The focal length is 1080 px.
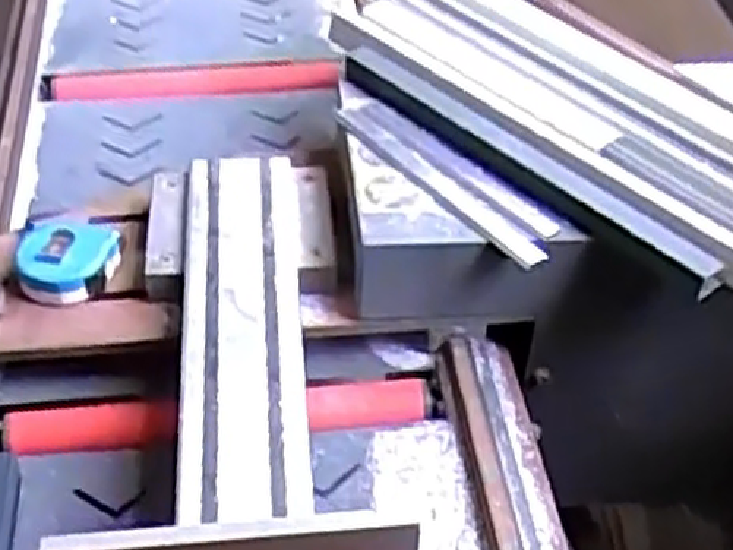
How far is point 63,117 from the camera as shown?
1.089m

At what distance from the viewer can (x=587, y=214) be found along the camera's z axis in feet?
2.527

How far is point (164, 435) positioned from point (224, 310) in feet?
0.334

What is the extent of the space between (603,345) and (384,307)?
17.4 cm

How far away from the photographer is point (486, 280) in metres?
0.773

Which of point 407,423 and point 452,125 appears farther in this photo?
point 452,125

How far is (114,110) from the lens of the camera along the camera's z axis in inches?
43.35

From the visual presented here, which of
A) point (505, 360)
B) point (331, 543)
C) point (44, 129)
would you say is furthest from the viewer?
point (44, 129)

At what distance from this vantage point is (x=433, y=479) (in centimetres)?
74.5

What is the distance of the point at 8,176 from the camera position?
1013 mm

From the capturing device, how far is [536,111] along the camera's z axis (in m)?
0.878

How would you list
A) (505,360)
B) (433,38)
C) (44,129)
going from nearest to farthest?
1. (505,360)
2. (433,38)
3. (44,129)

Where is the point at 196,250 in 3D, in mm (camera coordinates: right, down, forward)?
(-126, -18, 806)

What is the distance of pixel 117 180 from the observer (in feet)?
3.318

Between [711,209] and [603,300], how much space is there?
0.325 ft

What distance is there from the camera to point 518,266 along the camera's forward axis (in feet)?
2.472

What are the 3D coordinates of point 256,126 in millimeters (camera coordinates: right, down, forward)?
(-110, -149, 1099)

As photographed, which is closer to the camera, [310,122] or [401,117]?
[401,117]

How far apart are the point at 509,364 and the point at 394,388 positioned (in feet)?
0.352

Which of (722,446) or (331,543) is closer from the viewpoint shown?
(331,543)

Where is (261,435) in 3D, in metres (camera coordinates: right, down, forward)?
(-0.065, 0.098, 0.660)

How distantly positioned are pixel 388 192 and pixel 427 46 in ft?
0.629

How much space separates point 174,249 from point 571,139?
31.3 centimetres
